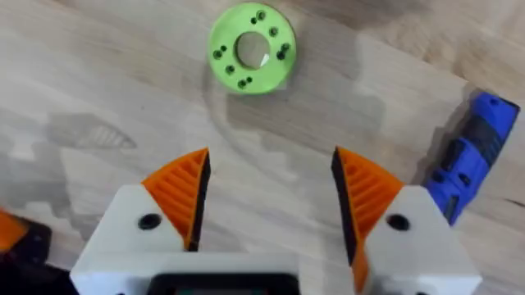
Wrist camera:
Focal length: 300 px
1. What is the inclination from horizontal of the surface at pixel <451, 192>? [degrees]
16 deg.
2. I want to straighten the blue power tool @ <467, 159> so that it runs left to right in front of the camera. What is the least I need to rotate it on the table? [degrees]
71 deg.
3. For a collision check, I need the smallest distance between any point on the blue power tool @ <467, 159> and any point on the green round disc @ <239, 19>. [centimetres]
19 cm.
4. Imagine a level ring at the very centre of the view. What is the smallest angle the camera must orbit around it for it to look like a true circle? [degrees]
23 deg.
